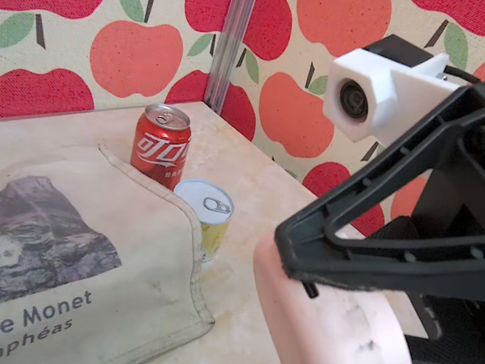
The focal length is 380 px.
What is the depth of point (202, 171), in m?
0.611
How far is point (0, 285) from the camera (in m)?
0.266
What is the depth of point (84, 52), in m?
0.602
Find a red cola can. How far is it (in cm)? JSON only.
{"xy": [161, 145], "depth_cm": 44.3}
